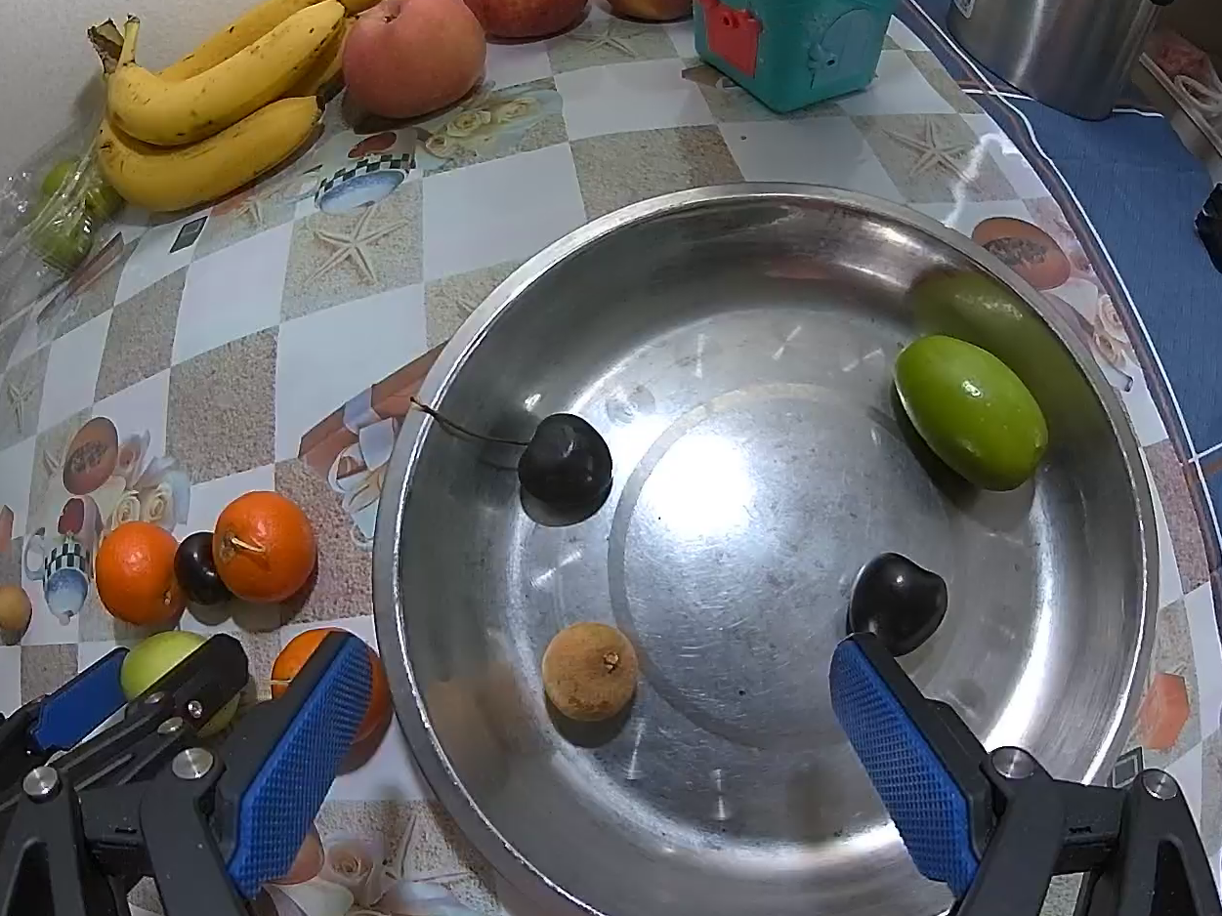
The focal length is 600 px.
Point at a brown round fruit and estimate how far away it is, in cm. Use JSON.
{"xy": [591, 669], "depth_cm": 15.1}
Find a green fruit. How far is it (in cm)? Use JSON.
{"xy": [969, 413], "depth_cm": 15.2}
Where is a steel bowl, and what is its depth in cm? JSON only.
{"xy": [1089, 584], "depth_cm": 14.4}
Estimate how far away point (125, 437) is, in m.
0.225
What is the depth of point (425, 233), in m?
0.231
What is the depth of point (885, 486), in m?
0.179
